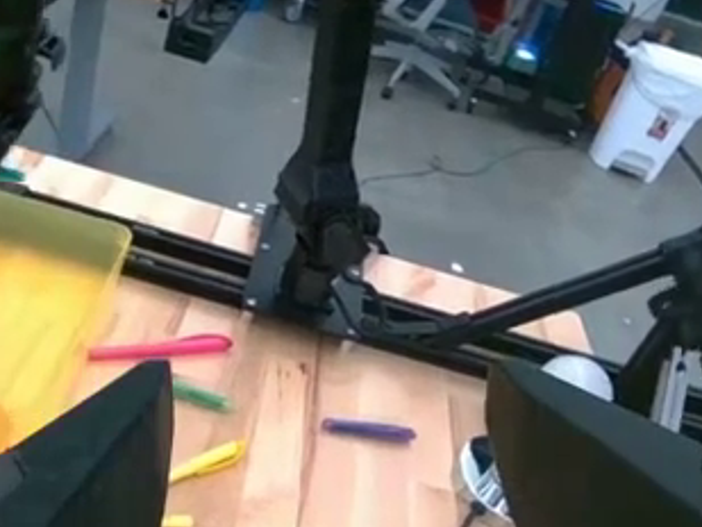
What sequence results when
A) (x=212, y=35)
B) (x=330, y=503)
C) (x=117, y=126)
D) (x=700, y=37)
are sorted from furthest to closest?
(x=700, y=37)
(x=117, y=126)
(x=212, y=35)
(x=330, y=503)

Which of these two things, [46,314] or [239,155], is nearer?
[46,314]

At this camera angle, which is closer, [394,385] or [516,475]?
[516,475]

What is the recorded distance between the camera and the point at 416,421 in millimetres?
717

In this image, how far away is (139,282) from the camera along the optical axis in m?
0.745

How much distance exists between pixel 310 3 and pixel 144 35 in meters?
1.245

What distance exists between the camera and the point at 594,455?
8.1cm

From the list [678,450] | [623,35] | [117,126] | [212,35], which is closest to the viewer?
[678,450]

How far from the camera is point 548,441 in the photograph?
0.090 meters

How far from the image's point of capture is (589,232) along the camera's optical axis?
10.982 feet

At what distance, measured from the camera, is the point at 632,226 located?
3545mm

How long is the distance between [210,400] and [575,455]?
23.19 inches

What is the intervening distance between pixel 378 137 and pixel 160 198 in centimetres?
267.8

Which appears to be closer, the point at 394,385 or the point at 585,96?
the point at 394,385

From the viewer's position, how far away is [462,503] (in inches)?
25.70

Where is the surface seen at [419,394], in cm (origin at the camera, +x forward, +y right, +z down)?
(75.3, 6.6, 13.2)

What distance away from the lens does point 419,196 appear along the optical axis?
10.179 ft

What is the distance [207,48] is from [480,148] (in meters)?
2.013

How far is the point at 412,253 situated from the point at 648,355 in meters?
1.944

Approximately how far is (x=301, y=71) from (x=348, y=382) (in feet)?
10.995

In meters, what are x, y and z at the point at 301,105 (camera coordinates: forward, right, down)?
(3.504, -0.247, -0.751)

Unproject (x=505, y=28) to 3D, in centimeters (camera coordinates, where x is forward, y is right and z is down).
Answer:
(416.0, 83.3, -129.1)

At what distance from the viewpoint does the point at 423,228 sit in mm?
2899
